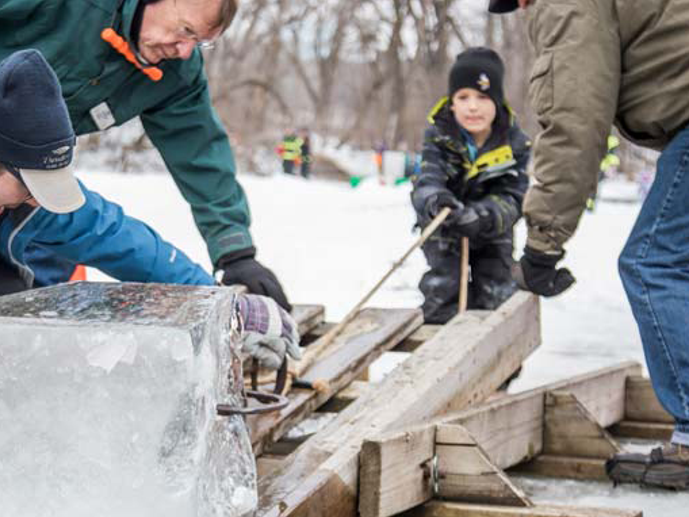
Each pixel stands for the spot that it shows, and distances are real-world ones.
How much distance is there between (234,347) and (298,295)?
5631mm

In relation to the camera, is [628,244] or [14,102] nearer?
[14,102]

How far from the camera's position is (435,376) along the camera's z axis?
11.8 feet

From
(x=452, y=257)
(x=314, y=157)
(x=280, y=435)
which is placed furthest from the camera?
(x=314, y=157)

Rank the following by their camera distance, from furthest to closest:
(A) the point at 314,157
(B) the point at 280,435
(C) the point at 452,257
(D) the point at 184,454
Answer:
(A) the point at 314,157 > (C) the point at 452,257 > (B) the point at 280,435 > (D) the point at 184,454

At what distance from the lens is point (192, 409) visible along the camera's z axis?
7.26ft

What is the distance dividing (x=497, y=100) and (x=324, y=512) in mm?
3353

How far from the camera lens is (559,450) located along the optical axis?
381 cm

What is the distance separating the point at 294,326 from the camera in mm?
3012

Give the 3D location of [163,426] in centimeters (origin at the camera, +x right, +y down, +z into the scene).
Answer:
(-28, 26, 220)

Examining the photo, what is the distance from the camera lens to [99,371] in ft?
7.21

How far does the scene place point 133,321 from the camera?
7.18ft

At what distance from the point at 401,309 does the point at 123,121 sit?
4.34 feet

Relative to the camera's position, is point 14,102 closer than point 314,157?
Yes

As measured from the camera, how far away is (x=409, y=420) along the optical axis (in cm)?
328

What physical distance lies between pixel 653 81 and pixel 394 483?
1.22 m

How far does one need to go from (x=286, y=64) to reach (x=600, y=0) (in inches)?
1599

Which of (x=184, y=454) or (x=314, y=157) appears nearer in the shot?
(x=184, y=454)

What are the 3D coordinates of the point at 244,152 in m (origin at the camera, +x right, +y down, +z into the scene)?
(-2.21, -2.35, 31.90)

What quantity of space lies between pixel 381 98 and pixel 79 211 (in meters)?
37.2

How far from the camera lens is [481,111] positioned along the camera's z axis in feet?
18.8

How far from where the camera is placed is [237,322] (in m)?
2.64

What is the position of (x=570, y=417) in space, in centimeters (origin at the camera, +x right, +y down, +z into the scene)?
(57, 41, 377)
